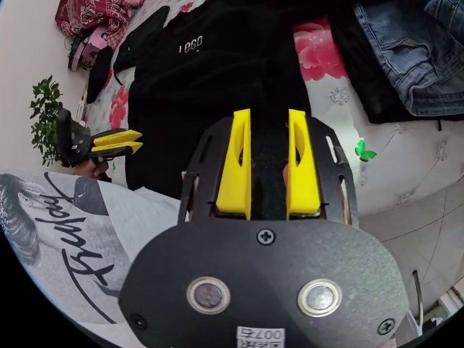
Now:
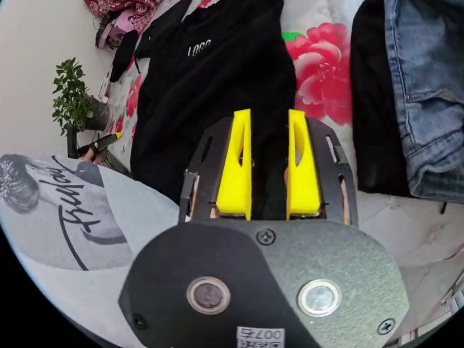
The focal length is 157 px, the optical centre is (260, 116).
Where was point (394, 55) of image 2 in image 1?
[364, 21]
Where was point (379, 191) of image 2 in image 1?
[385, 120]
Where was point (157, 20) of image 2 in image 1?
[134, 31]
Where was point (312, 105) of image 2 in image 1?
[312, 68]
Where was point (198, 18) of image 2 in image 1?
[184, 20]
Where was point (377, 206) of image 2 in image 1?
[388, 133]
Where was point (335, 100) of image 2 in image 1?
[328, 61]
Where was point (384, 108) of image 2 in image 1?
[368, 56]
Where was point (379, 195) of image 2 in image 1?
[386, 124]
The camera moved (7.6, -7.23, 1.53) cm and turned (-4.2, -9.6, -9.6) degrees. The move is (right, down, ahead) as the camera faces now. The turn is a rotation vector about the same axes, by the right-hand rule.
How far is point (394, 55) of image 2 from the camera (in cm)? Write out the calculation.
Match in image 1: (364, 21)
Lens distortion: too large to triangulate
Depth ≈ 16.2 cm
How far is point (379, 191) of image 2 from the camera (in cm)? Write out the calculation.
Match in image 1: (385, 120)
Lens distortion: too large to triangulate
Depth ≈ 15.8 cm
